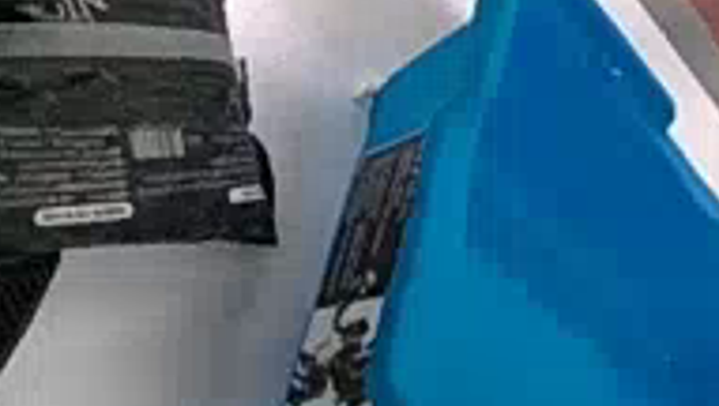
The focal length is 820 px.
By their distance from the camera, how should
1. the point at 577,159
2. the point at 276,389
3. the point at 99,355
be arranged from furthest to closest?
the point at 577,159 > the point at 276,389 > the point at 99,355

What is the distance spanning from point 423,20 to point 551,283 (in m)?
0.138

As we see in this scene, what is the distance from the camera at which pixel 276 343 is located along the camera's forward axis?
0.265m

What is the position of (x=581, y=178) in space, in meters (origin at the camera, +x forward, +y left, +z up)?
(0.357, -0.095, 0.011)

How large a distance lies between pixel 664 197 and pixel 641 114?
0.052 meters

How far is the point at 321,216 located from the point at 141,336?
0.266 feet

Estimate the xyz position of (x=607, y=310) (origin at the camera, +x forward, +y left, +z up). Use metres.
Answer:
(0.423, -0.124, -0.053)

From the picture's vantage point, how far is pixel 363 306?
23.7cm

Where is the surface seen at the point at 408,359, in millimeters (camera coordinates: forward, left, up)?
(197, -11, -36)

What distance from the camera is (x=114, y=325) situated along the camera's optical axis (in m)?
0.225

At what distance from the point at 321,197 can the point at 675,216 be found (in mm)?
173

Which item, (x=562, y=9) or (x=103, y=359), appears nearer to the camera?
(x=103, y=359)

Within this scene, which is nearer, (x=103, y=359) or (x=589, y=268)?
(x=103, y=359)

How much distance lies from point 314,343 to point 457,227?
6.2 cm

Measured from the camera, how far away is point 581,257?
1.320ft

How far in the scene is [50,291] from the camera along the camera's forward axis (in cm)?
21.2

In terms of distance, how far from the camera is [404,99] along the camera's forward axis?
27.6 centimetres

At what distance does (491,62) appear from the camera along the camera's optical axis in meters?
0.235

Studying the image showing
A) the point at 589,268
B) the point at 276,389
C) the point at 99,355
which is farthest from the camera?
the point at 589,268

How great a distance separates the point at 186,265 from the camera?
0.244 metres

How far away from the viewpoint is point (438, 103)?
9.96 inches

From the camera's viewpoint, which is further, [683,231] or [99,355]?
[683,231]

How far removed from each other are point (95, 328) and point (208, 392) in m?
0.042
